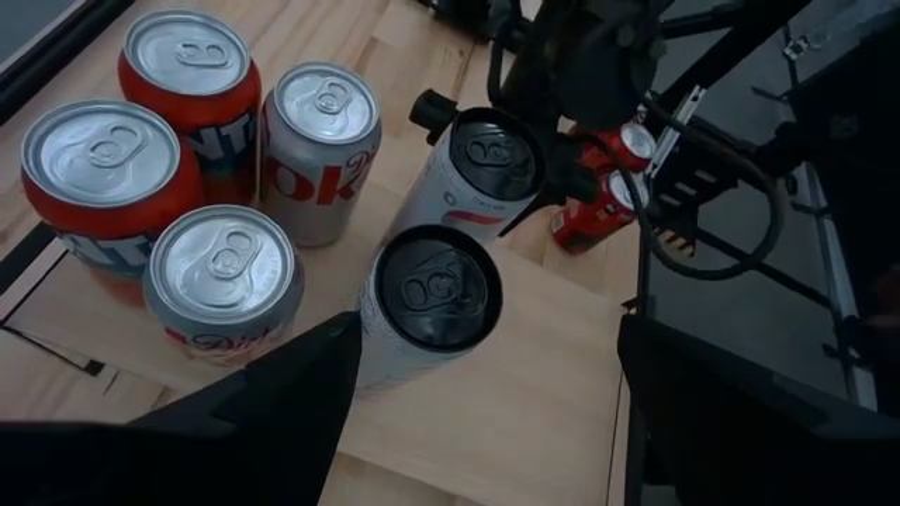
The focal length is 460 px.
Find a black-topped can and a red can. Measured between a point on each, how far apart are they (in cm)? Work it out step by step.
Black-topped can: pixel (429, 302), depth ≈ 17.8 cm
Red can: pixel (110, 173), depth ≈ 18.5 cm
Difference across the image ≈ 14.2 cm
Depth difference = 18.5 - 17.8 = 0.7 cm
Straight-line distance = √(difference across the image² + depth difference²) = √(14.2² + 0.7²) = 14.2 cm
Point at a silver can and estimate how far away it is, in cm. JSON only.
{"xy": [222, 279], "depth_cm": 18.0}
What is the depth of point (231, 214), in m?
0.192
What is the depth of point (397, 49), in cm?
64.2
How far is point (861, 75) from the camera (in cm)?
240.2
